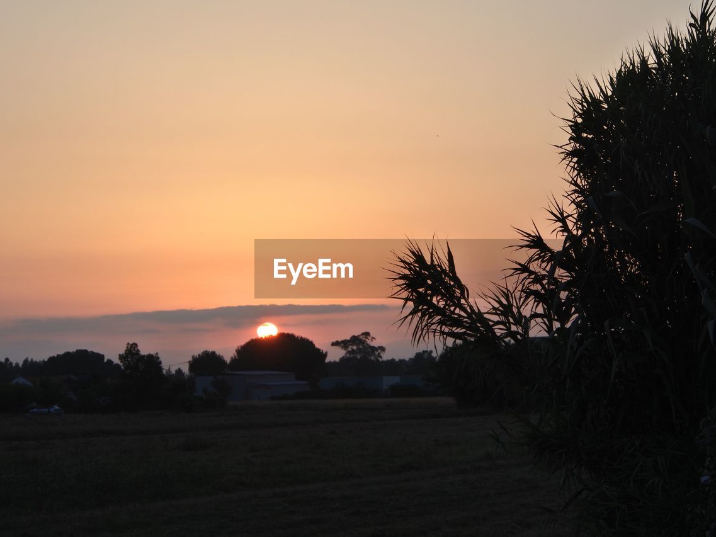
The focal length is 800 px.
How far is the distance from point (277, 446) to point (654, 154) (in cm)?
2288

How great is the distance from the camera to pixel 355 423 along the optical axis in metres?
47.7

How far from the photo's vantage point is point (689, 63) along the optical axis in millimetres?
9215

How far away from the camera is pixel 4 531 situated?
13.5m

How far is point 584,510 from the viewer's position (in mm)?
9366

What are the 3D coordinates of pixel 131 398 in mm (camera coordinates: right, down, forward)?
(-18515, 10632, 65856)

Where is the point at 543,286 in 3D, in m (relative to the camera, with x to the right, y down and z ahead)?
(2.35, 0.22, 10.07)

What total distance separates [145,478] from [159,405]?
161 ft

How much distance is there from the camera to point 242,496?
56.1ft

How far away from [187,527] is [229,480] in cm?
645

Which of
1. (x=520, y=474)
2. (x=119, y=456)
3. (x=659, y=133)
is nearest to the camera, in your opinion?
(x=659, y=133)

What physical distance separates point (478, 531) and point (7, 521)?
843 centimetres

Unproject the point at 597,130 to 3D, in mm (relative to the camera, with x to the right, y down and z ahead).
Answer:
(2985, -1720, 9898)

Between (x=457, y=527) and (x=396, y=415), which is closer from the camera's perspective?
(x=457, y=527)

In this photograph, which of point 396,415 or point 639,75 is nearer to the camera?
point 639,75

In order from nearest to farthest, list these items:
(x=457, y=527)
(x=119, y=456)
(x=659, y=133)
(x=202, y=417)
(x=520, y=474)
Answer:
(x=659, y=133) < (x=457, y=527) < (x=520, y=474) < (x=119, y=456) < (x=202, y=417)

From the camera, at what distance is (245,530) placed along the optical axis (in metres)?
13.3

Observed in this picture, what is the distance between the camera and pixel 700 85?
8903 mm

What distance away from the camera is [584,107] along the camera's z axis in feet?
32.7

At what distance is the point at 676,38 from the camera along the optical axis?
9404 millimetres

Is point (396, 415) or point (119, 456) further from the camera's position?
point (396, 415)

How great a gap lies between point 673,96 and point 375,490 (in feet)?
37.1

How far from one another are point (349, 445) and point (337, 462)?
19.6 feet
